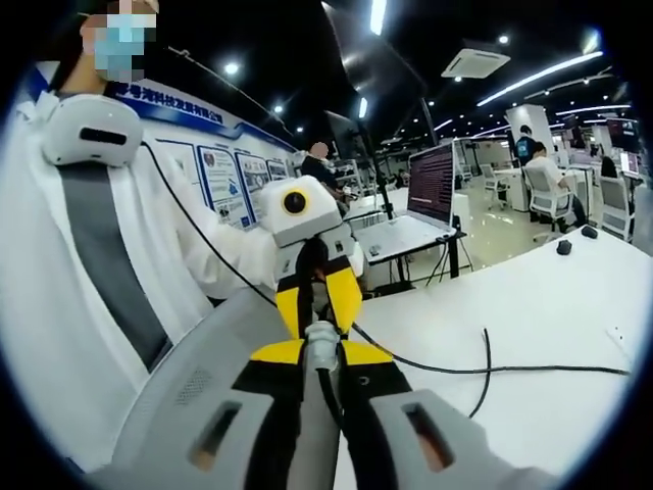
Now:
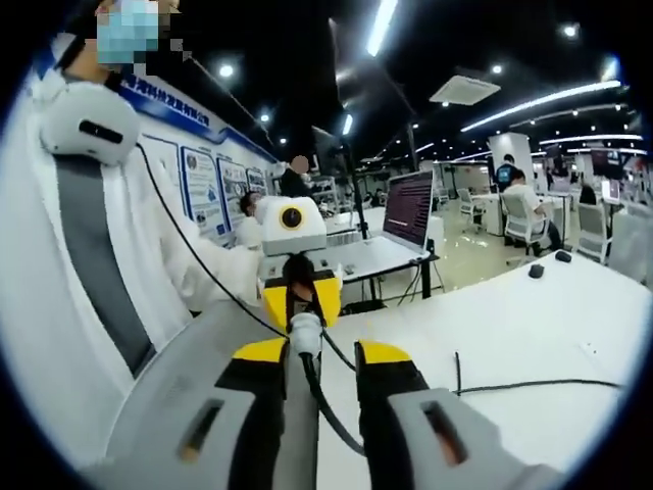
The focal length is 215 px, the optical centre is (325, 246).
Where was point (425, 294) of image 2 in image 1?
[454, 274]
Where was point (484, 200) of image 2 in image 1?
[507, 175]
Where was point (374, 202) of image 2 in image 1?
[399, 183]
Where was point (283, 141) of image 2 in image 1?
[299, 130]
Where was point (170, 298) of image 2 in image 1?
[188, 289]
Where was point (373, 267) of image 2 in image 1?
[399, 247]
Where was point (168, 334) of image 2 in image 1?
[185, 326]
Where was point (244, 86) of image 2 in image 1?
[251, 80]
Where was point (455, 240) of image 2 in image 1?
[481, 218]
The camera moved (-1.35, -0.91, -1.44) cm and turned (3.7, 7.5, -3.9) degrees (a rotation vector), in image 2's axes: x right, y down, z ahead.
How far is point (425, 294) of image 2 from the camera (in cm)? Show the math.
In image 1: (454, 274)
Lens distortion: too large to triangulate
Depth by eye ≈ 74.2 cm
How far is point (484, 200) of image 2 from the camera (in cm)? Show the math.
In image 1: (507, 175)
Lens distortion: too large to triangulate
Depth by eye ≈ 342.9 cm
